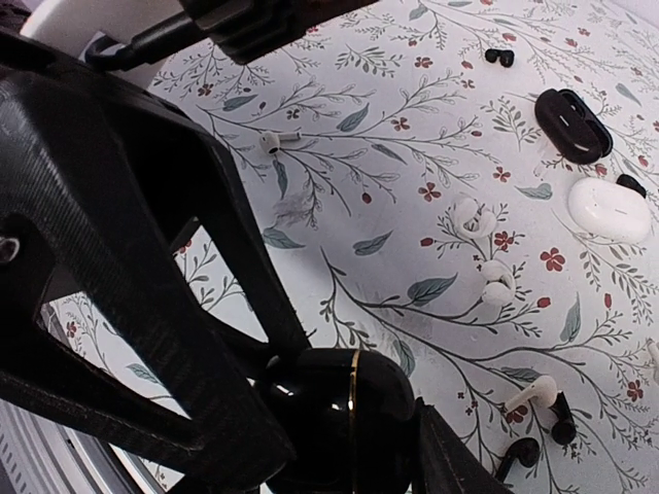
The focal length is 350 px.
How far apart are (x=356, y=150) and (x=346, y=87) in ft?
0.228

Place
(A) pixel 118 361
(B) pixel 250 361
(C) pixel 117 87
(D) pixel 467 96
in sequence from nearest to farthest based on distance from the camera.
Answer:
(C) pixel 117 87, (B) pixel 250 361, (A) pixel 118 361, (D) pixel 467 96

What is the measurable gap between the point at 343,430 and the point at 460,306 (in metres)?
0.139

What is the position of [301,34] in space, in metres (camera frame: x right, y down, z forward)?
(-0.008, -0.054, 0.079)

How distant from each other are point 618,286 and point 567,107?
0.431 ft

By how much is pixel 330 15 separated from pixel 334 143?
17.5 centimetres

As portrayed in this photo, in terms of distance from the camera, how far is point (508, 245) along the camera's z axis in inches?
7.92

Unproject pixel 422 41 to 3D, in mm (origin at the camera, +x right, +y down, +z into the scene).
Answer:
(87, -192, 286)

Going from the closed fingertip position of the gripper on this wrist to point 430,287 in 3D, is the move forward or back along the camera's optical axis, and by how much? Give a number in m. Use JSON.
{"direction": "forward", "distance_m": 0.107}

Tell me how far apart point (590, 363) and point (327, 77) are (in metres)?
0.295

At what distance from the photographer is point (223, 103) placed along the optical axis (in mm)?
294

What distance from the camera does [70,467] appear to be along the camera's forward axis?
18.5 centimetres

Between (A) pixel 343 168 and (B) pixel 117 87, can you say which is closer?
(B) pixel 117 87

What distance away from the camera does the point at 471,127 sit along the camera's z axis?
0.240m

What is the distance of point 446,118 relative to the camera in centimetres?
24.6

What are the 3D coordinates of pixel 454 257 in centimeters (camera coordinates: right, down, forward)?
(7.5, 0.8, 20.5)

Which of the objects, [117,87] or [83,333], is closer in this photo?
[117,87]

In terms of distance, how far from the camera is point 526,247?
0.199 meters

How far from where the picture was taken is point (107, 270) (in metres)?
0.042

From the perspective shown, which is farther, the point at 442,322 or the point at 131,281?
the point at 442,322

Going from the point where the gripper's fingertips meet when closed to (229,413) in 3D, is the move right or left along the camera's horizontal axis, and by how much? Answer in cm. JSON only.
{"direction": "left", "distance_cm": 1.8}

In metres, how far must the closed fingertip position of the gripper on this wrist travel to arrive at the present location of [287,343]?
0.028

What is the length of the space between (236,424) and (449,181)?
210 mm

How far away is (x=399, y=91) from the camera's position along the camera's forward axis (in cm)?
26.4

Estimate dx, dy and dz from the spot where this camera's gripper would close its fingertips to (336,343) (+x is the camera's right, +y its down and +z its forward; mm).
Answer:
(2, 4, 104)

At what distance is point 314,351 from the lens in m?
0.091

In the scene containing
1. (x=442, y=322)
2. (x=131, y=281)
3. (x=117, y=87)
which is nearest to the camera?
(x=131, y=281)
